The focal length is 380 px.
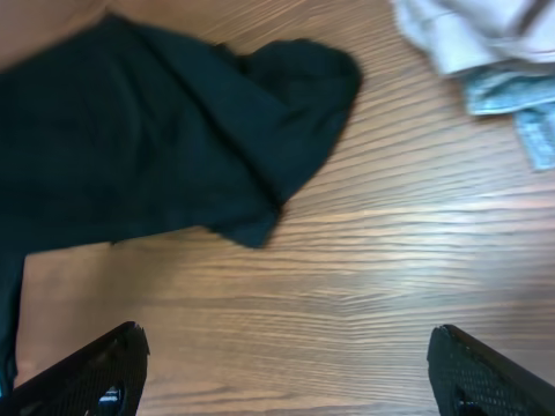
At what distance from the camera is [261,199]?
37.3 cm

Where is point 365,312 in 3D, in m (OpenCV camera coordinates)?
(0.078, 0.091, 0.326)

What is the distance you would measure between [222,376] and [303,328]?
114 millimetres

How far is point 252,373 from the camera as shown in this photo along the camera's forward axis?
1.247 ft

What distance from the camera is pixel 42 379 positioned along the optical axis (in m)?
0.065

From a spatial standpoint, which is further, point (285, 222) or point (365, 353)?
point (285, 222)

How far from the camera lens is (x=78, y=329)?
1.742 ft

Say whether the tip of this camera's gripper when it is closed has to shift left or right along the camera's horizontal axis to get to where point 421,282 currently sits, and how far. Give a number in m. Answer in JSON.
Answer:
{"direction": "right", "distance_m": 0.116}

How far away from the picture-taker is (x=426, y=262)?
304 millimetres

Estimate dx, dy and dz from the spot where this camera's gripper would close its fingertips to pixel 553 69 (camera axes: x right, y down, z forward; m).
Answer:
(0.170, -0.121, 0.132)

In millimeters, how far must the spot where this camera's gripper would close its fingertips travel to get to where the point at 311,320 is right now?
268

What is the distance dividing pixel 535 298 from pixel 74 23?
0.706 meters

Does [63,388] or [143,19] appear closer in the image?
[63,388]

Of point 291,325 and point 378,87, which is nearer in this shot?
point 378,87

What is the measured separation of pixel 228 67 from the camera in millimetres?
370

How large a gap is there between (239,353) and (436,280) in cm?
21.2

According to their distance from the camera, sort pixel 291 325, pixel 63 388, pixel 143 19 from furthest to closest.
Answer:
1. pixel 143 19
2. pixel 291 325
3. pixel 63 388

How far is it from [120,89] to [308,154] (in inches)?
7.28

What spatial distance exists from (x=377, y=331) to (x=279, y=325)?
9.8cm

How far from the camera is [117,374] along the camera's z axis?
0.263ft

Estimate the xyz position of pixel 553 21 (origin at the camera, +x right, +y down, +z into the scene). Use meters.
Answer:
(0.155, -0.105, 0.204)

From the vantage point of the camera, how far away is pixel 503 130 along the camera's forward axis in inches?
11.09

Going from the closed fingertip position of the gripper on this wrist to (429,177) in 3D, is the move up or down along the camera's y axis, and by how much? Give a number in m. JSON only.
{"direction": "up", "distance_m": 0.060}

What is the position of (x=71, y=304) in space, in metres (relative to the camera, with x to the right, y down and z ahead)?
(-0.296, 0.139, 0.545)

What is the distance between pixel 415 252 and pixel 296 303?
0.123 metres

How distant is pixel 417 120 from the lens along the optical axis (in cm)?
31.5

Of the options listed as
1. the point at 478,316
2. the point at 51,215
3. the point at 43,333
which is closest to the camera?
the point at 478,316
